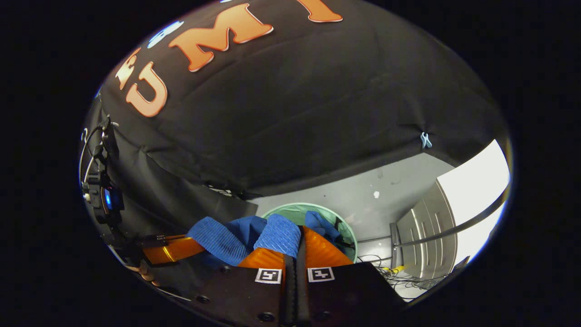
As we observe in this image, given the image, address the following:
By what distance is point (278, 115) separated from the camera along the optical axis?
0.628 metres

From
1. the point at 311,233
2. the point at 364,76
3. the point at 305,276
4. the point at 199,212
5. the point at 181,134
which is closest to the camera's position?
the point at 305,276

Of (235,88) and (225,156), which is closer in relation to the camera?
(235,88)

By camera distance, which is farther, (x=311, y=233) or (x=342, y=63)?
(x=342, y=63)

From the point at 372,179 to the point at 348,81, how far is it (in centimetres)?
75.5

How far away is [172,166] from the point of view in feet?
2.267

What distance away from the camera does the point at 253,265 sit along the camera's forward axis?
8.0 cm

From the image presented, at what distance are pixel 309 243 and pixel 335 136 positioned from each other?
0.718m

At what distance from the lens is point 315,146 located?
79.5 cm

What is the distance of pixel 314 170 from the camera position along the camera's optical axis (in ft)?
3.206

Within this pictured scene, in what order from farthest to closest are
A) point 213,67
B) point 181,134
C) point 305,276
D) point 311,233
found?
point 181,134, point 213,67, point 311,233, point 305,276

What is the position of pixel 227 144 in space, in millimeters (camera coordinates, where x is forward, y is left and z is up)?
(734, 349, 142)

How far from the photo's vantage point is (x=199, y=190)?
81.7 cm

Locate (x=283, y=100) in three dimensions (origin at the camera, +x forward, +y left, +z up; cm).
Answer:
(56.9, 3.5, 32.5)

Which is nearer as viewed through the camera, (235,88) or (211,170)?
(235,88)

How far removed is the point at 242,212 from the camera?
100.9cm

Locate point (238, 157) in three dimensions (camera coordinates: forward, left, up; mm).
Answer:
(826, 313, 63)

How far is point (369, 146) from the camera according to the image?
2.653 ft

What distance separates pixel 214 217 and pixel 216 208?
0.232 feet

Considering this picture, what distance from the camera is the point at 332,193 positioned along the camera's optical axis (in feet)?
3.392

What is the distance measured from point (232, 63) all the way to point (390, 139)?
3.161ft

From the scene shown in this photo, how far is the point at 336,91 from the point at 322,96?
0.224ft

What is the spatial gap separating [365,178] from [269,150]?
70.8 cm
